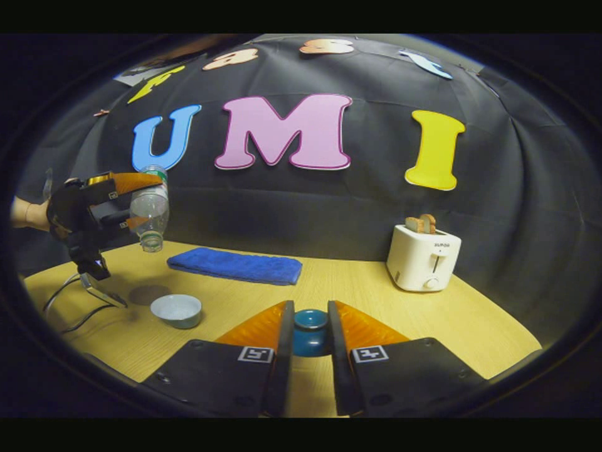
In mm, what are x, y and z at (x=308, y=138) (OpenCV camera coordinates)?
(20, -286, 528)

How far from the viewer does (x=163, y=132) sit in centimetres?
56.3

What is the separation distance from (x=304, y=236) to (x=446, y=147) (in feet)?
1.87

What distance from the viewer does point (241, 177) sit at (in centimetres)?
58.3

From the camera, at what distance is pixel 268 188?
1.912ft

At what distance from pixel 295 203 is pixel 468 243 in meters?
0.62

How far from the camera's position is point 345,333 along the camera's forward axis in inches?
3.60

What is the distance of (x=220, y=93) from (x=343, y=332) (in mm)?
826

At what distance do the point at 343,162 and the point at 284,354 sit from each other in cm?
54.7

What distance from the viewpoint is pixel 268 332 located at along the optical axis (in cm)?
9.4

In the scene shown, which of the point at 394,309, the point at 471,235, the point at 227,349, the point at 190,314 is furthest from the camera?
the point at 471,235

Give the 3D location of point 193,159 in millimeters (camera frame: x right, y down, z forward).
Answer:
(-370, -258, 582)

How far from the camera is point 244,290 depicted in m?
0.42

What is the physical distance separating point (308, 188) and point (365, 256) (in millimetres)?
296

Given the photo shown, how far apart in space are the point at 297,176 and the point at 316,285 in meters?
0.34

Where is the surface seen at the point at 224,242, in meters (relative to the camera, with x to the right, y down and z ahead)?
(-0.269, 0.065, 0.663)

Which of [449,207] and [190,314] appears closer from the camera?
[190,314]

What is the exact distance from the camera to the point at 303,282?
46.7cm

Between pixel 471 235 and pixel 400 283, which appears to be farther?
pixel 471 235

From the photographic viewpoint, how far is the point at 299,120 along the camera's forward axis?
1.710 feet

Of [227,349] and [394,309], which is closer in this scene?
[227,349]

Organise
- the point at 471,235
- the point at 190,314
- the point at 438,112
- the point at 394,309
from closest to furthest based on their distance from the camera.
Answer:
the point at 190,314 < the point at 394,309 < the point at 438,112 < the point at 471,235

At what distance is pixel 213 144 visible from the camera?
0.56 m
